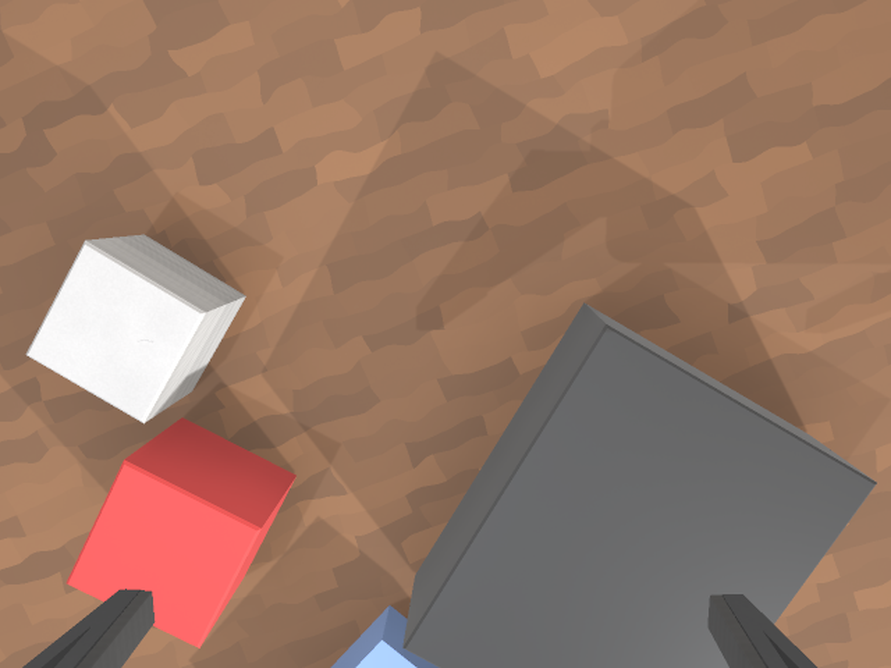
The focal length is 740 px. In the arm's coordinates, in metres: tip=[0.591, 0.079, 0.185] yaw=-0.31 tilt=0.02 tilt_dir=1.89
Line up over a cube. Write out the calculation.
Cube: at (135, 324)
Going straight down, the gripper lands at: (452, 424)
Offset right in the image ≈ -0.092 m
Offset up in the image ≈ 0.042 m
Image right, in the arm's axes = (cos(yaw), sin(yaw)) = (cos(-0.31), sin(-0.31)) = (0.952, -0.305)
Image up, in the arm's axes = (-sin(yaw), cos(yaw)) = (0.305, 0.952)
Move = offset right × image right + offset up × image up = -0.092 × (0.952, -0.305) + 0.042 × (0.305, 0.952) = (-0.075, 0.068) m
Goal = tip + move = (0.591, 0.079) + (-0.075, 0.068) = (0.516, 0.147) m
Distance to move = √((-0.075)² + 0.068²) = 0.101 m
Already lined up (within 0.02 m)? 0.101 ≥ 0.02, so no
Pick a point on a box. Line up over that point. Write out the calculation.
Box: at (625, 517)
Going straight down, the gripper lands at: (452, 424)
Offset right in the image ≈ 0.053 m
Offset up in the image ≈ -0.014 m
Image right, in the arm's axes = (cos(yaw), sin(yaw)) = (cos(-0.31), sin(-0.31)) = (0.952, -0.305)
Image up, in the arm's axes = (-sin(yaw), cos(yaw)) = (0.305, 0.952)
Move = offset right × image right + offset up × image up = 0.053 × (0.952, -0.305) + (-0.014) × (0.305, 0.952) = (0.046, -0.029) m
Goal = tip + move = (0.591, 0.079) + (0.046, -0.029) = (0.637, 0.050) m
Distance to move = √(0.046² + (-0.029)²) = 0.054 m
Already lined up (within 0.02 m)? 0.054 ≥ 0.02, so no
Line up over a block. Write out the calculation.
Block: at (183, 526)
Going straight down, the gripper lands at: (452, 424)
Offset right in the image ≈ -0.080 m
Offset up in the image ≈ -0.018 m
Image right, in the arm's axes = (cos(yaw), sin(yaw)) = (cos(-0.31), sin(-0.31)) = (0.952, -0.305)
Image up, in the arm's axes = (-sin(yaw), cos(yaw)) = (0.305, 0.952)
Move = offset right × image right + offset up × image up = -0.080 × (0.952, -0.305) + (-0.018) × (0.305, 0.952) = (-0.082, 0.007) m
Goal = tip + move = (0.591, 0.079) + (-0.082, 0.007) = (0.509, 0.086) m
Distance to move = √((-0.082)² + 0.007²) = 0.082 m
Already lined up (within 0.02 m)? 0.082 ≥ 0.02, so no
